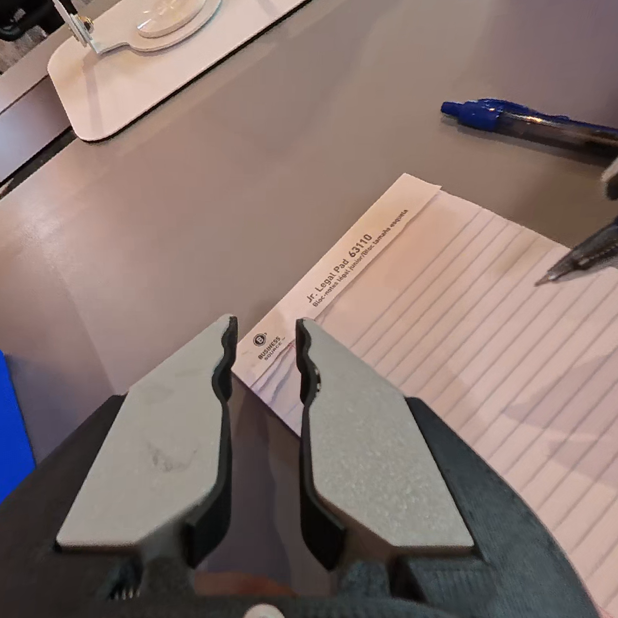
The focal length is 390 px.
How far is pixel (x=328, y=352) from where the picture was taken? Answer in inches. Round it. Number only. 4
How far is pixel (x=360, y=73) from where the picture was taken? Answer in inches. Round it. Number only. 10
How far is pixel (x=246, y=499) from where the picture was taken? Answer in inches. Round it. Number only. 6
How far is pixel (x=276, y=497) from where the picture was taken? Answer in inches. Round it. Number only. 6
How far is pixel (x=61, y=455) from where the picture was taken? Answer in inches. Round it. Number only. 3
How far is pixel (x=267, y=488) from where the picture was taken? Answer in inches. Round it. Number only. 6
